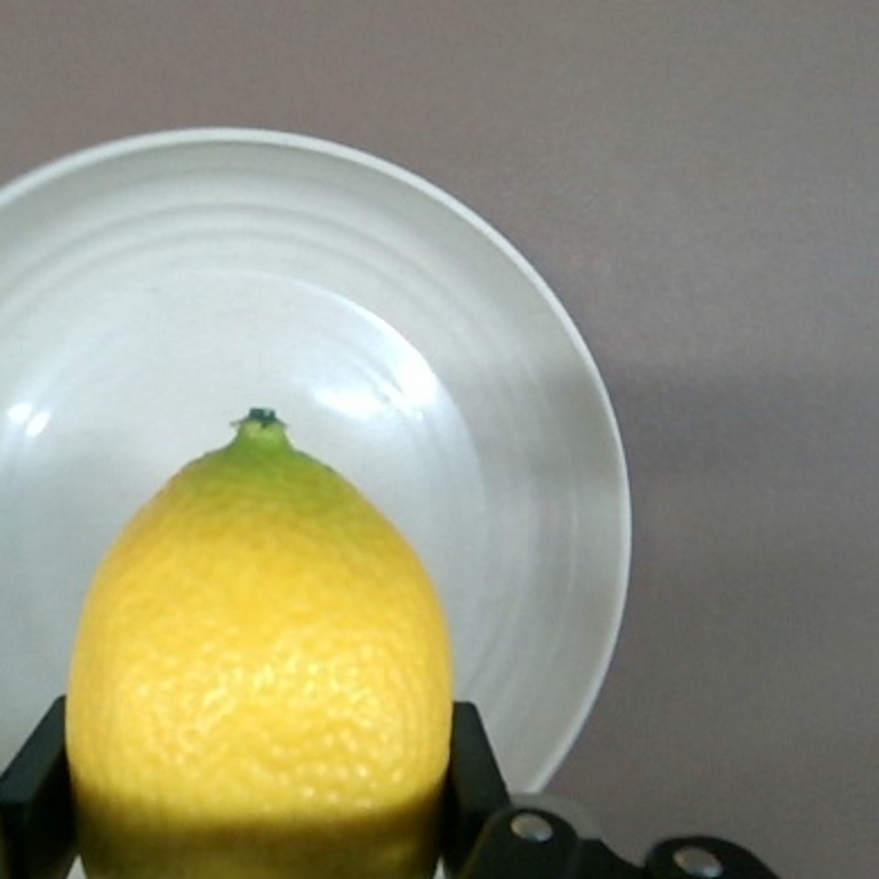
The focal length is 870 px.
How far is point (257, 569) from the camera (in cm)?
12.8
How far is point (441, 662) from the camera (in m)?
0.137
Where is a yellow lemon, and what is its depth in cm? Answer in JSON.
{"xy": [261, 700], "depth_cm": 12.0}
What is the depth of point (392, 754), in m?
0.124
